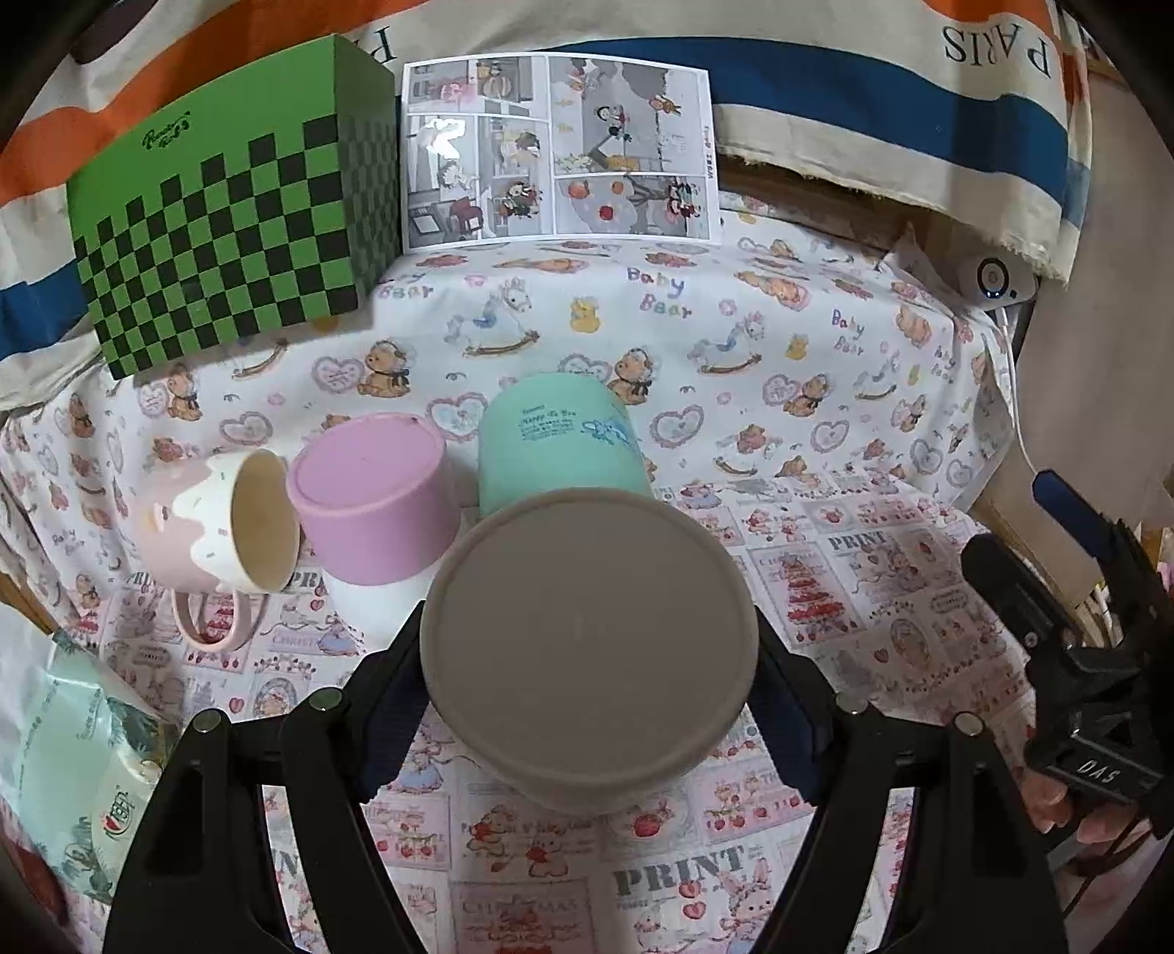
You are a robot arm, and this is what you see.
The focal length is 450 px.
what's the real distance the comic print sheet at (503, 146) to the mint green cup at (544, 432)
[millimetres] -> They're about 206 mm apart.
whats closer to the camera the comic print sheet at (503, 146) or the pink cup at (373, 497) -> It looks like the pink cup is nearer.
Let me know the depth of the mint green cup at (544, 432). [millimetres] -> The mint green cup at (544, 432) sits about 202 mm away.
